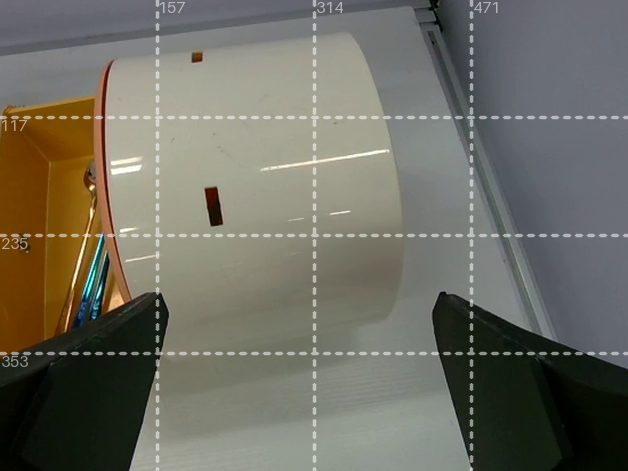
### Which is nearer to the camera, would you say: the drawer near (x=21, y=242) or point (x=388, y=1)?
drawer near (x=21, y=242)

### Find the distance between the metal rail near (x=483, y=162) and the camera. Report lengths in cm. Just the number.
55.9

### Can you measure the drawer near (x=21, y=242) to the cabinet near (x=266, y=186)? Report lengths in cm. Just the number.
22.8

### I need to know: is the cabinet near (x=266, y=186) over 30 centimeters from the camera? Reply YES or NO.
NO.

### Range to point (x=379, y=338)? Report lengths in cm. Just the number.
45.6

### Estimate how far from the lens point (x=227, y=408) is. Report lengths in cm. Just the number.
42.4

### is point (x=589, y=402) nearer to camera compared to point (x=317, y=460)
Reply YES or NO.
YES.

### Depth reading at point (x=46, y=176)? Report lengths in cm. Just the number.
40.6

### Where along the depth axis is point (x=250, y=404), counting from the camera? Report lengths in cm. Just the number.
42.7

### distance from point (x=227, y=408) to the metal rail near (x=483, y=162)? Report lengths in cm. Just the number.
40.9

